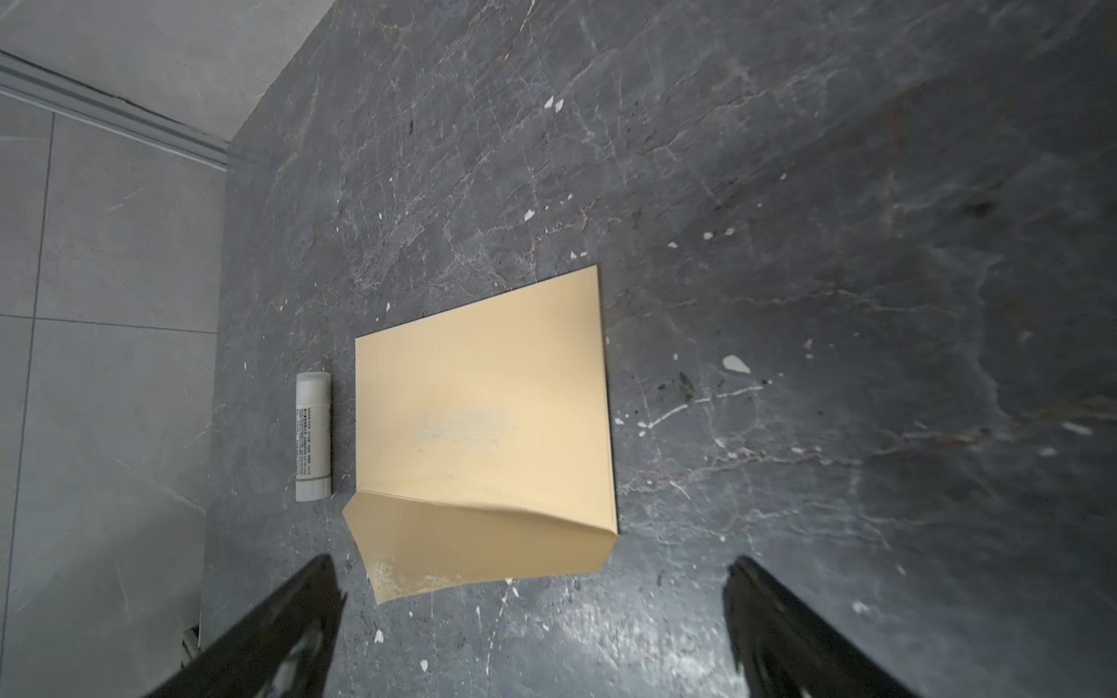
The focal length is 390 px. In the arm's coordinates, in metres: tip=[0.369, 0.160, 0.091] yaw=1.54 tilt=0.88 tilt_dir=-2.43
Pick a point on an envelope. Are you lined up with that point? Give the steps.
Envelope: at (483, 410)
Spot straight below the gripper: (656, 506)
Error right in the picture ≈ -0.096 m
Error up in the picture ≈ 0.035 m
Picture right, in the arm's axes = (cos(yaw), sin(yaw)) = (cos(1.54), sin(1.54)) = (0.031, 1.000)
Picture up, in the arm's axes = (-sin(yaw), cos(yaw)) = (-1.000, 0.031)
Move = error right × picture right + error up × picture up = -0.096 × (0.031, 1.000) + 0.035 × (-1.000, 0.031) = (-0.038, -0.095) m
New position = tip + move = (0.369, 0.160) + (-0.038, -0.095) = (0.331, 0.065) m
Distance to move = √((-0.038)² + (-0.095)²) = 0.102 m
Lined up (within 0.02 m)? 0.102 ≥ 0.02, so no
